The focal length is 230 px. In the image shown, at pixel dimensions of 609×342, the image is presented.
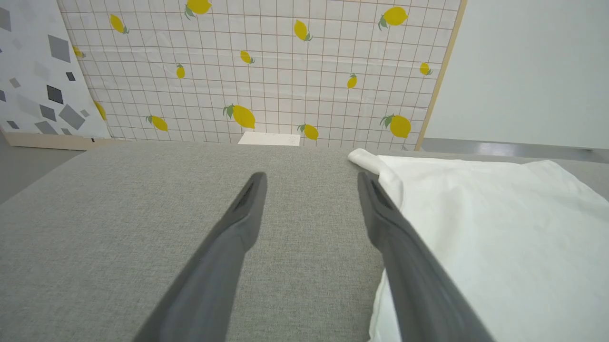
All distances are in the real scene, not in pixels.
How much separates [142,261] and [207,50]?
0.749m

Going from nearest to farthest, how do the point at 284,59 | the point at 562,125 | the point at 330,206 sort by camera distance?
1. the point at 330,206
2. the point at 284,59
3. the point at 562,125

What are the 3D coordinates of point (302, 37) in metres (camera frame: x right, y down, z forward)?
(0.001, -0.399, 0.737)

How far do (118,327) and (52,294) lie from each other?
2.92 inches

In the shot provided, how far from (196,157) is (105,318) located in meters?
0.235

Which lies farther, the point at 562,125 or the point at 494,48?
the point at 562,125

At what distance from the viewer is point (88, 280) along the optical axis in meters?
0.192

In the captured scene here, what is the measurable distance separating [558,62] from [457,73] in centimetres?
41.2

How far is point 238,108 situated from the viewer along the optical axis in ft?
2.893

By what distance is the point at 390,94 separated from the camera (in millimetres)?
823

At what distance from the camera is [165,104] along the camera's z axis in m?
0.886

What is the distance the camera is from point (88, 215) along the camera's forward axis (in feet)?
0.839

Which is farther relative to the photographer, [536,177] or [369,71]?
[369,71]

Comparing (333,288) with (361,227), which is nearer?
(333,288)

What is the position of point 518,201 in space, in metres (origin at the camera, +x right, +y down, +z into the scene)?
(0.274, 0.048, 0.286)

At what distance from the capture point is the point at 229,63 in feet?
2.599

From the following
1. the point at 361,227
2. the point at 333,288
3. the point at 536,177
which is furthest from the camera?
the point at 536,177

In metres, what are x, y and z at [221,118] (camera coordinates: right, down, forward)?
(-0.313, -0.173, 0.909)

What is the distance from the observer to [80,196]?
28.6cm

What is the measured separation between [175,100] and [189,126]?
10.9 centimetres

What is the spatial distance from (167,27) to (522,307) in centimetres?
99.4

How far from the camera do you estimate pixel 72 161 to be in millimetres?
365

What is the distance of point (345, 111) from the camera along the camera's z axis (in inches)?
34.15
